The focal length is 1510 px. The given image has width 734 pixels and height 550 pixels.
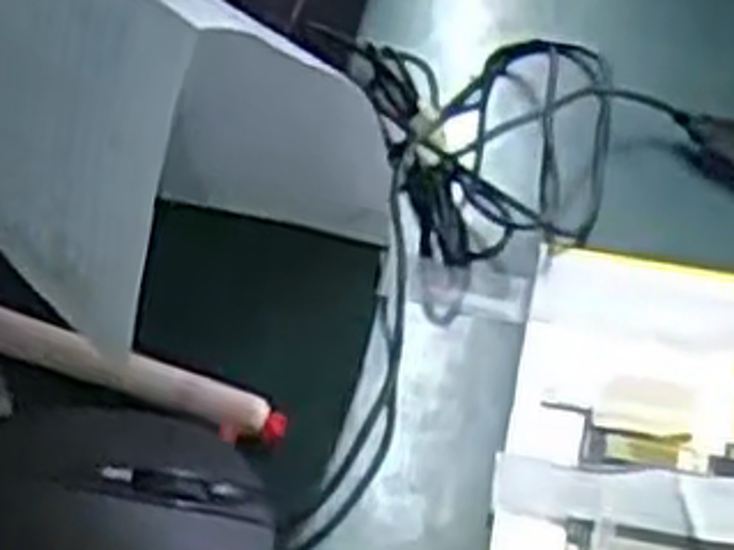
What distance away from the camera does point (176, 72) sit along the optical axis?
12.11 inches

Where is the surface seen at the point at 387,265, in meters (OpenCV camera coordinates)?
(0.006, -0.003, 0.438)

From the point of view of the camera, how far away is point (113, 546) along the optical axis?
1.094 ft

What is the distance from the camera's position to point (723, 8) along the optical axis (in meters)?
0.606

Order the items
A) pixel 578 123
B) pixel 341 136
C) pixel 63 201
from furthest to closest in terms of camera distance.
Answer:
pixel 578 123 → pixel 341 136 → pixel 63 201

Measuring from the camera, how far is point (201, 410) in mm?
393

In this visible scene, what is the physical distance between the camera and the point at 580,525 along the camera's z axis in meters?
0.367

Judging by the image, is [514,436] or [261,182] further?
[261,182]

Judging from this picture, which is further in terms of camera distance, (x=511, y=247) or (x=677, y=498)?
(x=511, y=247)

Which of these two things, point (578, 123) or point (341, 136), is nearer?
point (341, 136)

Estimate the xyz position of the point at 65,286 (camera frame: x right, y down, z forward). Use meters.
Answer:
(-0.077, 0.003, 0.382)

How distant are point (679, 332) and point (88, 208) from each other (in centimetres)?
16.9

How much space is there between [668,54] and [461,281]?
0.224 m

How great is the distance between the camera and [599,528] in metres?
0.366

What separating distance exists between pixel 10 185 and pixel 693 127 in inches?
8.96

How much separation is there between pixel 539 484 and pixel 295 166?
0.371ft

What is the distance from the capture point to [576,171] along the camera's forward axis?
488 millimetres

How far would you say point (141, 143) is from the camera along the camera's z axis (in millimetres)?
326

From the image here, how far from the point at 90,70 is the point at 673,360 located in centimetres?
18.2

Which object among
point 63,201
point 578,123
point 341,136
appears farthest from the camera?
point 578,123

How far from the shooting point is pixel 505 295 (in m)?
0.437

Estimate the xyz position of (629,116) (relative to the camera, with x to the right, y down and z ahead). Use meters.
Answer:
(0.086, -0.052, 0.495)

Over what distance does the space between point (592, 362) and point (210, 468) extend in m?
0.116
